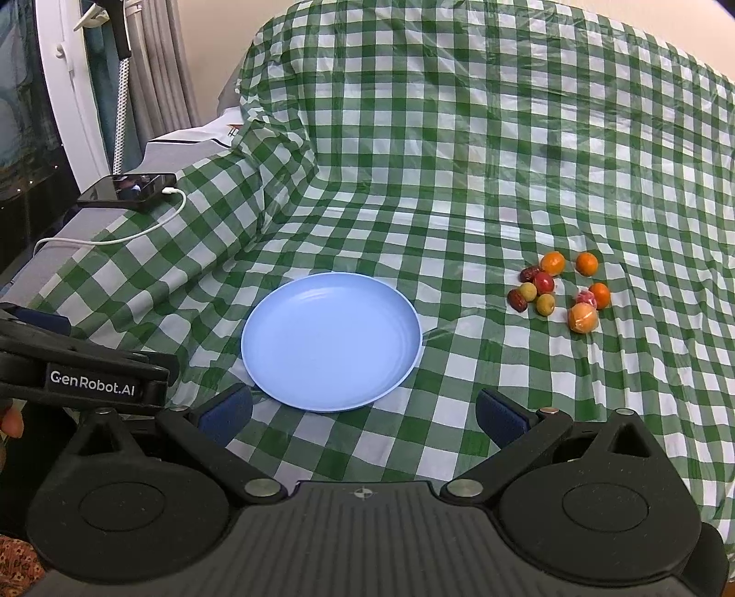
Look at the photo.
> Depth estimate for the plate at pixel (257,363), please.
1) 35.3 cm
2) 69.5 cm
1
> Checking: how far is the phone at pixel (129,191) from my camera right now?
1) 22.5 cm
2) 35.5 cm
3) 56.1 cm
2
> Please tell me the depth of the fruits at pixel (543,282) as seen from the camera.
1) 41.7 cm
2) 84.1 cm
1
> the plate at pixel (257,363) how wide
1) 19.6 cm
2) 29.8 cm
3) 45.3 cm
1
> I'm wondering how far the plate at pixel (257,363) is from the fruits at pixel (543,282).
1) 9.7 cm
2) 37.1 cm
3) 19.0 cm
2
